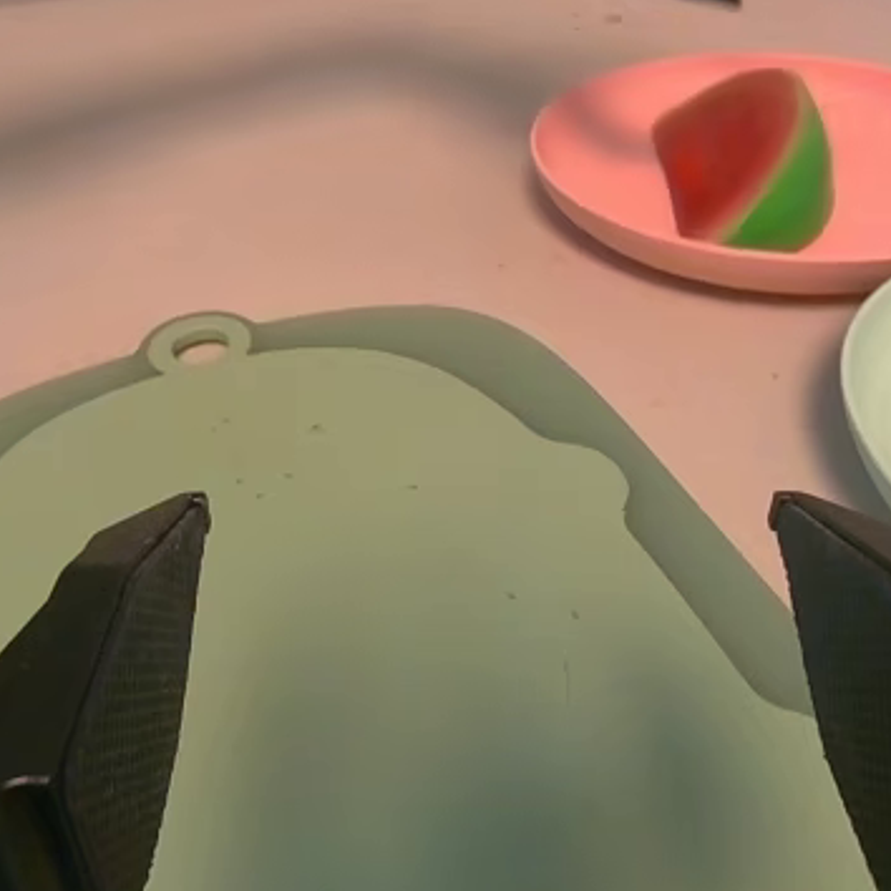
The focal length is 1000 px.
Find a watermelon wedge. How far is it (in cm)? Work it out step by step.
Position in the image: (748, 159)
Opposite edges: (671, 189), (829, 146)
Apparent size = sqrt((829 - 671)^2 + (189 - 146)^2) = 164 px
Physical size ≈ 5.8 cm
Depth = focal length * physical size / apparent size = 1000 * 5.8 / 164 = 35.4 cm
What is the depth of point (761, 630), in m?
0.218
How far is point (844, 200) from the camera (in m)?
0.379
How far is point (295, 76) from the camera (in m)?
0.522
